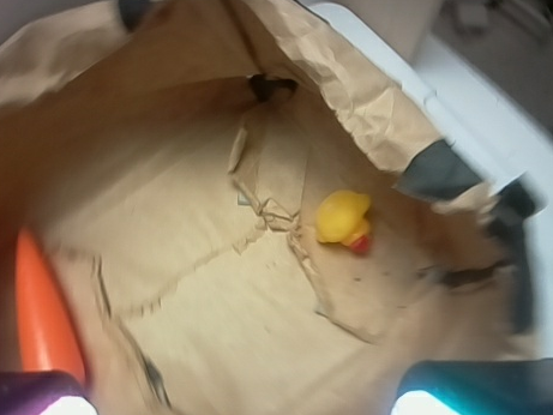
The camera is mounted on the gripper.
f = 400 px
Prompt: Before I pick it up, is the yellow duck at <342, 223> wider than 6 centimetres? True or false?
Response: false

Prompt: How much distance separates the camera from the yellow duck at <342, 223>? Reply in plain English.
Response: The distance between the lens and the yellow duck at <342, 223> is 21 centimetres.

